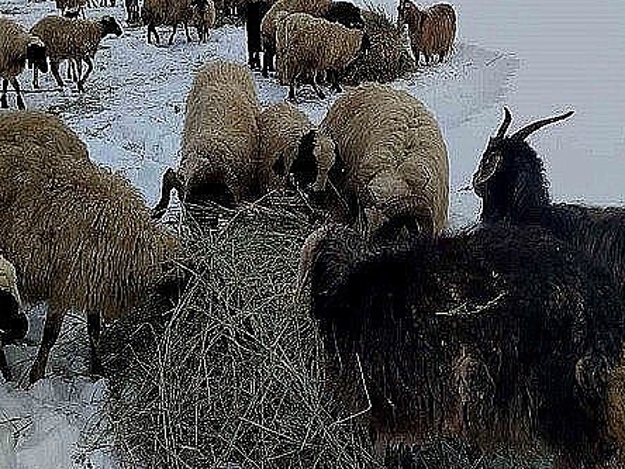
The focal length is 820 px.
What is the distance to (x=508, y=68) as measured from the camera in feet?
41.2

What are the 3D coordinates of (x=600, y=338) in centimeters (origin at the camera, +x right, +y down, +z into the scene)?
(113, 41, 318)

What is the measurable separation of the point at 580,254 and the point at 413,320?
0.84 metres

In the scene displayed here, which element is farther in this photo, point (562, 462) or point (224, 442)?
point (224, 442)

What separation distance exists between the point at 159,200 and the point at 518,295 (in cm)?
445

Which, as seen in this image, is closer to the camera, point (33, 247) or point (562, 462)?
point (562, 462)

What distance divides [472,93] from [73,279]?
8301 mm

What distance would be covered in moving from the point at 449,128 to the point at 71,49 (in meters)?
5.85

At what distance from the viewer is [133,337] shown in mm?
5106

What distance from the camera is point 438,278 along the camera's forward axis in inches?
134

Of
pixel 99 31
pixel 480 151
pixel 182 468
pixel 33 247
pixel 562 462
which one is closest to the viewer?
pixel 562 462

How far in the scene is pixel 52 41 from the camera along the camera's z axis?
12102mm

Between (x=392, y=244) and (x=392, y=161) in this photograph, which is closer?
(x=392, y=244)

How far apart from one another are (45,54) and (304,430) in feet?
26.8

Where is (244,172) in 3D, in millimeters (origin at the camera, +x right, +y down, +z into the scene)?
(-542, -493, 6580)

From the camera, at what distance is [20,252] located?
16.2 ft

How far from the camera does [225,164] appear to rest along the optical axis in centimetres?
640

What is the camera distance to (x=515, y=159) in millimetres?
5131

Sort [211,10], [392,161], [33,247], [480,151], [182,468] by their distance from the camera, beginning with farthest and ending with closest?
[211,10], [480,151], [392,161], [33,247], [182,468]

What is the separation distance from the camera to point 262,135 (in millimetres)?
6992

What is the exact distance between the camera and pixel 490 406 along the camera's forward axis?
330 cm

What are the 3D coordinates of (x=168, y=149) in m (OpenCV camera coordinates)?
(-1.51, -0.89, 8.72)

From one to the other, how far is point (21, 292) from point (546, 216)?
3.12 m
